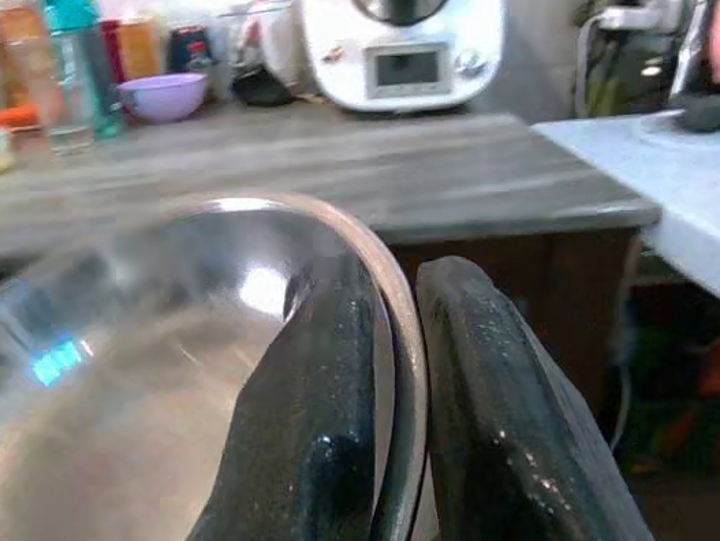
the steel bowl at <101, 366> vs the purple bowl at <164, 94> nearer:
the steel bowl
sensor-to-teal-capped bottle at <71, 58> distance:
700 mm
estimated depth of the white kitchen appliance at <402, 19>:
791 mm
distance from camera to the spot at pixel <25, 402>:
174 mm
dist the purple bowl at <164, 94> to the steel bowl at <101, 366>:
760 mm
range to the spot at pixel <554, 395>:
65 mm
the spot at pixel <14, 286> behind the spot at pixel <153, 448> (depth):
24 mm
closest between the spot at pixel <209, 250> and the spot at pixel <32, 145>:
the spot at pixel <209, 250>
